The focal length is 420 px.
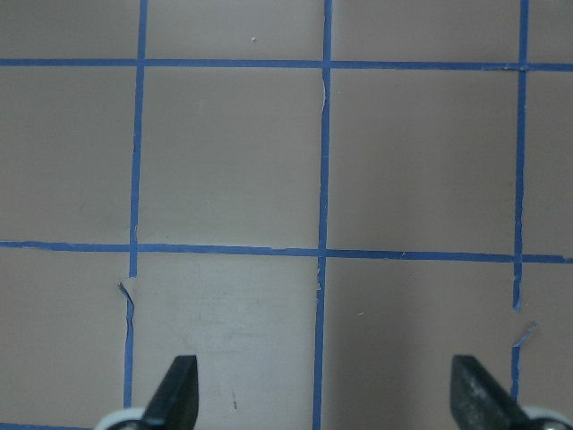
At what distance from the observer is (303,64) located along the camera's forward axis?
52.5 centimetres

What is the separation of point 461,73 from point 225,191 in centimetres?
33.0

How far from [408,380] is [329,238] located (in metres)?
0.199

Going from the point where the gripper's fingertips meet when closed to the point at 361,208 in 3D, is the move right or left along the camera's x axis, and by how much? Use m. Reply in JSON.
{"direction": "right", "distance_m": 0.078}

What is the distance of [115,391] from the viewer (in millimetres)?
527

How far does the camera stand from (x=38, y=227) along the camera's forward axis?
1.755 feet

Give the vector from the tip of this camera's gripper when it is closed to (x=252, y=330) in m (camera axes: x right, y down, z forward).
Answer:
(-0.058, 0.085, 0.361)

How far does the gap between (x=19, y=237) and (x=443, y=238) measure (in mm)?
541

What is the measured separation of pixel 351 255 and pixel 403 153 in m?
0.143

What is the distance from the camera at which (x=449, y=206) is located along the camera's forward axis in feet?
1.686

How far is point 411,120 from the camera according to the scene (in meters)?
0.518

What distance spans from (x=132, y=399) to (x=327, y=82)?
18.55 inches

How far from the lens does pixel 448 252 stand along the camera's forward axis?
1.683 ft

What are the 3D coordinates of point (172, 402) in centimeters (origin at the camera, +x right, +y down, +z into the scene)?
(-3.3, 5.2, 11.6)

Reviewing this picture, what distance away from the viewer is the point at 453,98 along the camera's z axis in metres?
0.516

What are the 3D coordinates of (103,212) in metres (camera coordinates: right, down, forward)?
(-0.238, -0.005, 0.532)

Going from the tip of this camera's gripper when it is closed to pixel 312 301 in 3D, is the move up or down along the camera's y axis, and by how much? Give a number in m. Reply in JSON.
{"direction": "down", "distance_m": 0.048}

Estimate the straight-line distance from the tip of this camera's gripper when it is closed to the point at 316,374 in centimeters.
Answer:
38.3

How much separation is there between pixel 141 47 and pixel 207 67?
0.091 m

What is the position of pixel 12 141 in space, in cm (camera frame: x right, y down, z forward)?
(-36.0, -9.8, 53.8)

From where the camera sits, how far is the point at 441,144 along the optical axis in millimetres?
515

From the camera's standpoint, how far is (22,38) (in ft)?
1.772
